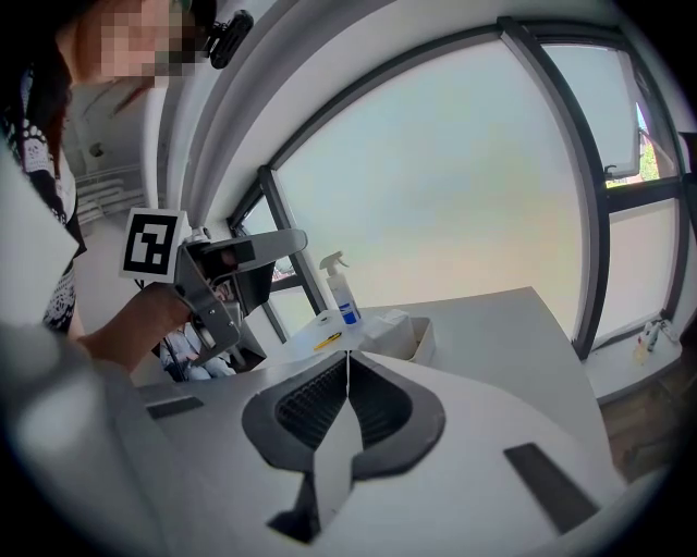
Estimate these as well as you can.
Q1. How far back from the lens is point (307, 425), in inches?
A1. Point (307, 425) sits about 2.7 in away.

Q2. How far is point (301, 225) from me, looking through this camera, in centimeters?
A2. About 111.5 cm from the camera.

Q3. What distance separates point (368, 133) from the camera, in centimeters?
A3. 66.5 cm from the camera.

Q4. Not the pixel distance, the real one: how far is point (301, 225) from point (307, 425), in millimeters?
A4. About 1174 mm, straight-line.

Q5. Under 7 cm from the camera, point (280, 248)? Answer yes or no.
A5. no

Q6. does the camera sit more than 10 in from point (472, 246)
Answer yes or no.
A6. yes

